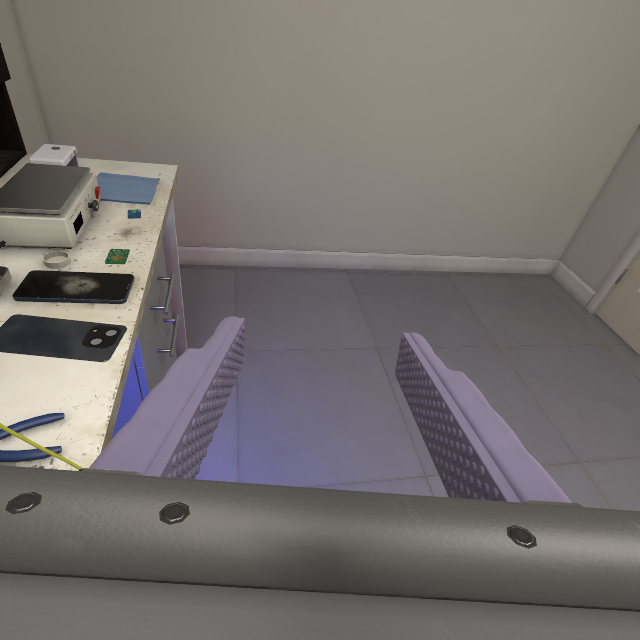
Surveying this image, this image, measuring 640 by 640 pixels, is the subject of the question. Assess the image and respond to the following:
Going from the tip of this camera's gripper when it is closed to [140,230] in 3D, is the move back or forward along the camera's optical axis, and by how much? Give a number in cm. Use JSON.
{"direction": "forward", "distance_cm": 60.8}

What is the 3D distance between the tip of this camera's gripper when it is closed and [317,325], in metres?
1.640

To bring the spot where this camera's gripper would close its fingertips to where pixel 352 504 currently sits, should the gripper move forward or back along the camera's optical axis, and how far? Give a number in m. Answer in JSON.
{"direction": "back", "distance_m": 0.135}

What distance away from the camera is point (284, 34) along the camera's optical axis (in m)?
1.526

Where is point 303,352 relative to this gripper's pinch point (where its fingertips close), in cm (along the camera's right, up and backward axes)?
(-7.0, -12.2, -149.3)

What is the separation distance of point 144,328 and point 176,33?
46.85 inches

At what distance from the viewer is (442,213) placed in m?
2.141

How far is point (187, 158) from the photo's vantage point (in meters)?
1.756

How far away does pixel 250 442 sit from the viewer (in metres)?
1.342

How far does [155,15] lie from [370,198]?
3.674 feet

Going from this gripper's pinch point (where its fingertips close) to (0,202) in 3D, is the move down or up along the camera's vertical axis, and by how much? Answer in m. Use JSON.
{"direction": "up", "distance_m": 0.211}

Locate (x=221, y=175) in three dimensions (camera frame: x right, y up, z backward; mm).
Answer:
(-443, 650, -1826)

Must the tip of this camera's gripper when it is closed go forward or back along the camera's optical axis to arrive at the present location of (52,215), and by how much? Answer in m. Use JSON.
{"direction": "forward", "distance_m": 0.486}

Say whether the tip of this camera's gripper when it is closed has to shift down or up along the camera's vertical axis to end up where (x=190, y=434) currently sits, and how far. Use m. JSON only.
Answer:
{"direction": "down", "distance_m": 0.018}

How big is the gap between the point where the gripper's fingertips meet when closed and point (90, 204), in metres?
0.786

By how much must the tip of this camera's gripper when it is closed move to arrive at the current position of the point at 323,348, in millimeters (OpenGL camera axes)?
(14, -108, -1529)

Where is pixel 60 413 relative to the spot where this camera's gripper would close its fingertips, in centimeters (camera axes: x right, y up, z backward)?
(-30.1, -9.5, -26.3)

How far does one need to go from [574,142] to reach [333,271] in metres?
1.346

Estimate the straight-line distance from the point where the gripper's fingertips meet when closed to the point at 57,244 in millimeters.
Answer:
707

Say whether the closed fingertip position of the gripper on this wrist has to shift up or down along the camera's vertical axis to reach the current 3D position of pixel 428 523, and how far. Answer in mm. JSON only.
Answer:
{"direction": "down", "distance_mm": 21}
